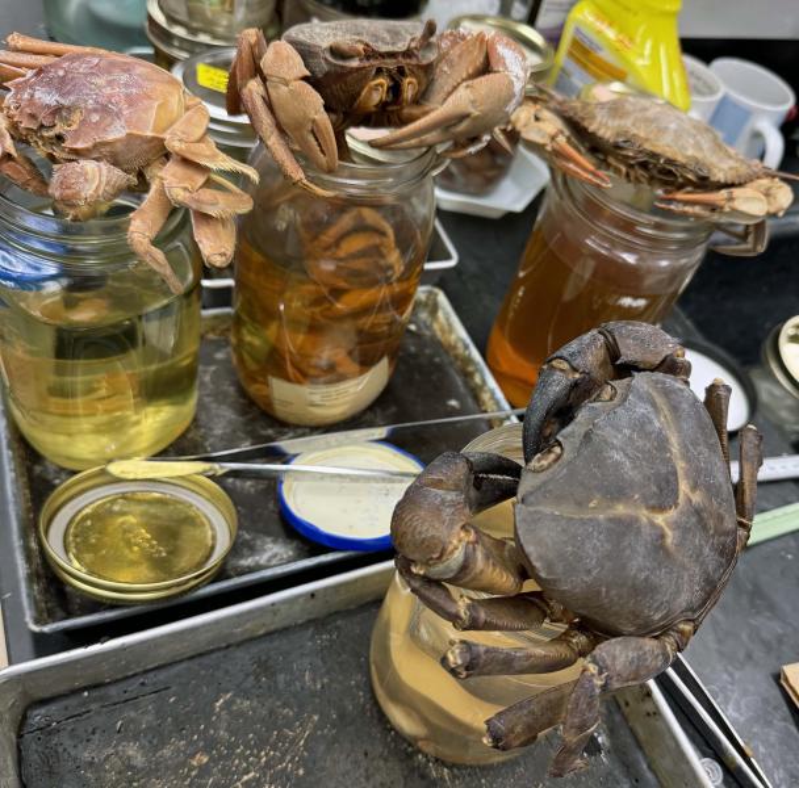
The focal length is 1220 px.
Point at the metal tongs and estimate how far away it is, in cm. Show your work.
Pixel: (711, 722)
Opposite edges: (669, 667), (761, 787)
Span in pixels = sqrt((761 - 669)**2 + (787 - 667)**2) = 151 px
Actual span ~ 7.2 cm
Distance = focal length * actual span / span in pixels = 1220 * 7.2 / 151 = 58.2 cm
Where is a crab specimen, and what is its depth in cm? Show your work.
Pixel: (585, 531)
Opposite edges: (486, 740), (684, 357)
Span in pixels = sqrt((684 - 486)**2 + (740 - 357)**2) = 431 px
Actual span ~ 16.5 cm
Distance = focal length * actual span / span in pixels = 1220 * 16.5 / 431 = 46.7 cm
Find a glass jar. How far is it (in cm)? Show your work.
Pixel: (425, 648)
Opposite edges: (433, 753), (501, 427)
Span in pixels = sqrt((501 - 433)**2 + (753 - 427)**2) = 333 px
Actual span ~ 14.6 cm
Distance = focal length * actual span / span in pixels = 1220 * 14.6 / 333 = 53.5 cm
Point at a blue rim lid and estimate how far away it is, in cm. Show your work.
Pixel: (327, 535)
Opposite edges: (295, 529), (423, 466)
Span in pixels = sqrt((423 - 295)**2 + (529 - 466)**2) = 143 px
Actual span ~ 7.0 cm
Distance = focal length * actual span / span in pixels = 1220 * 7.0 / 143 = 59.7 cm
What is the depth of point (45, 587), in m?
0.56
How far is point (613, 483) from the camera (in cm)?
46.5
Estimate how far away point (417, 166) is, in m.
0.58
